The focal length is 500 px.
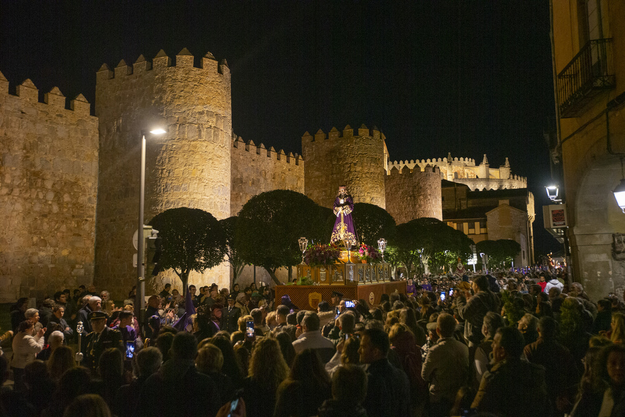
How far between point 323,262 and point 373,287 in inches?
57.7

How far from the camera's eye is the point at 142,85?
68.7 ft

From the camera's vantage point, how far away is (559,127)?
37.0 feet

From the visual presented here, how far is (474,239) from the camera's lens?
58.7m

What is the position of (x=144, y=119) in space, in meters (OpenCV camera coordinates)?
(-6.88, -3.66, 20.67)

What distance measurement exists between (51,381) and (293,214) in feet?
52.3

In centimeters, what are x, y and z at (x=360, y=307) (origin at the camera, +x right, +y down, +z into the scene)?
(69, 142, 722)

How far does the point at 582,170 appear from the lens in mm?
9273

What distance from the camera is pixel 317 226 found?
2003 centimetres

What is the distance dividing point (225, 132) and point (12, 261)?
948 centimetres

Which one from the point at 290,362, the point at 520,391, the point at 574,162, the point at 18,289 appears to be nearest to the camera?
the point at 520,391

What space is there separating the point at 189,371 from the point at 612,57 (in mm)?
8038

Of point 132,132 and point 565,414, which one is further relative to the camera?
point 132,132

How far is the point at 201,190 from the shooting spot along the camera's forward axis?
67.6ft

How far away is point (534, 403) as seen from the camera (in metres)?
3.27

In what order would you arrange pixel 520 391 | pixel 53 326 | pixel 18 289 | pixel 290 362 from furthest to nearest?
1. pixel 18 289
2. pixel 53 326
3. pixel 290 362
4. pixel 520 391

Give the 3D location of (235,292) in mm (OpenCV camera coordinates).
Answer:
(-2353, 2572, 15375)

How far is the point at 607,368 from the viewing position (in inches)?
114

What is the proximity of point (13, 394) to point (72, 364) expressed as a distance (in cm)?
68

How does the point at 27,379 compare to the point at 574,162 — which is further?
the point at 574,162

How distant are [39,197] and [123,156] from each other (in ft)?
11.8

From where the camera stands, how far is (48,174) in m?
19.5

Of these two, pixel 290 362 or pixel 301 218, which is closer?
pixel 290 362
